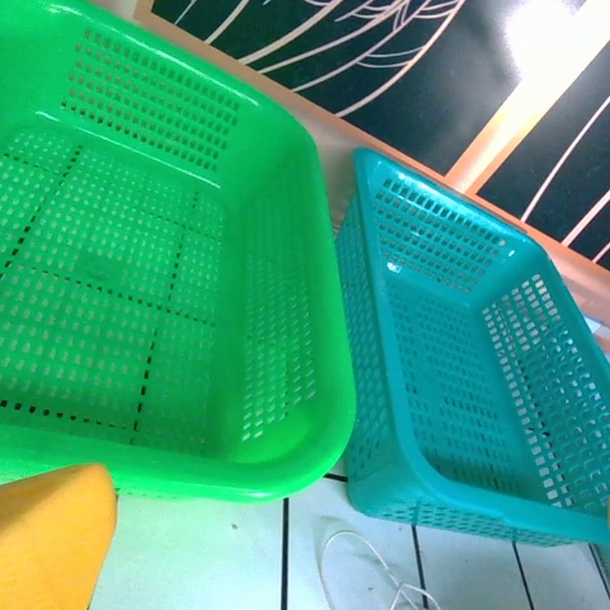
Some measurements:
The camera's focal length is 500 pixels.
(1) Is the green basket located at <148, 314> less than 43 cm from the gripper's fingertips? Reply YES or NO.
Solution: YES
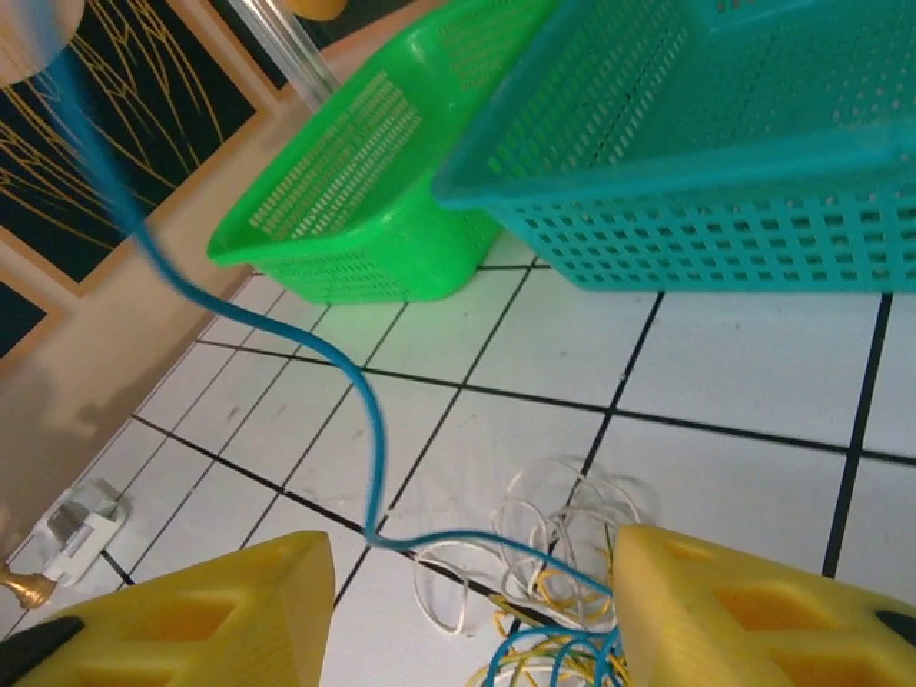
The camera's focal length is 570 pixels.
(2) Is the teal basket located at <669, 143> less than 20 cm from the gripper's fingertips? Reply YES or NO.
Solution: NO
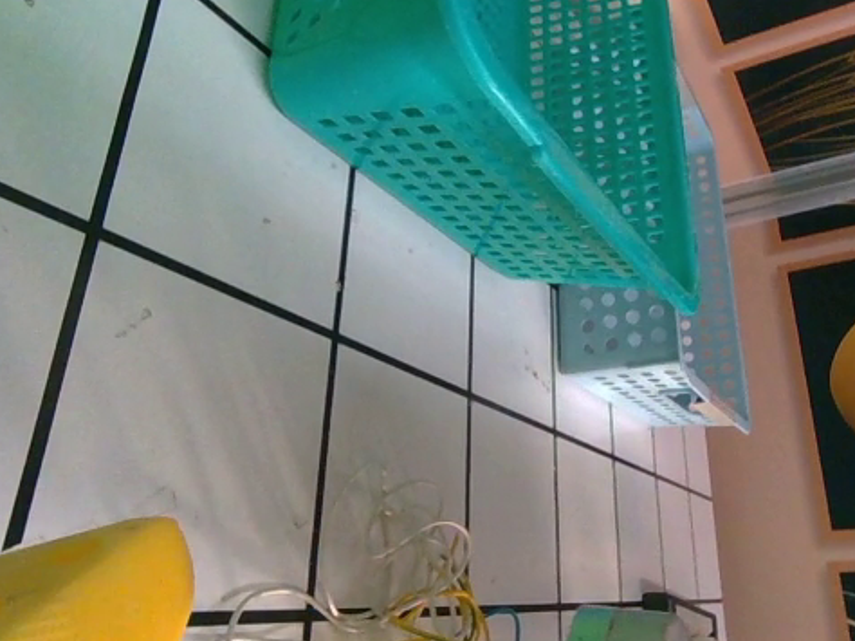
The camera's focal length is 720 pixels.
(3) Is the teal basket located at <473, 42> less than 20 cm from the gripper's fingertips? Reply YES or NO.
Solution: YES
